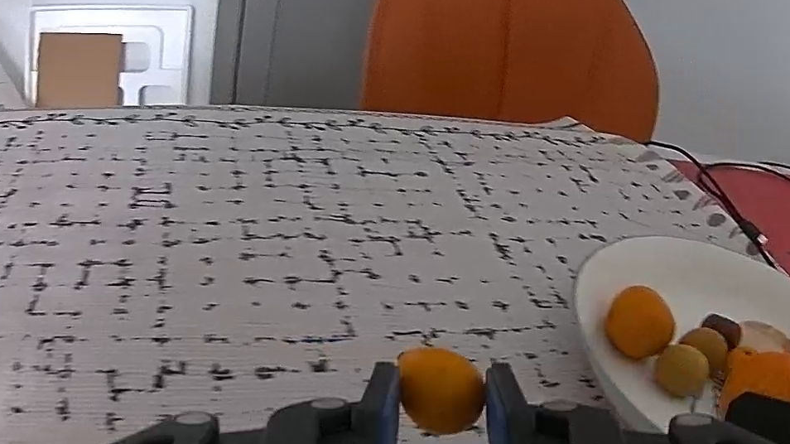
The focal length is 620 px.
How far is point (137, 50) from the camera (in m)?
1.450
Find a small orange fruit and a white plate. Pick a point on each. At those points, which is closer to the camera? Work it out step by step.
Small orange fruit: pixel (638, 327), depth ≈ 29.7 cm
White plate: pixel (698, 278), depth ≈ 36.2 cm
Depths: 29.7 < 36.2
Closer: small orange fruit
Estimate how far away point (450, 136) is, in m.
0.522
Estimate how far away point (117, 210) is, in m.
0.327
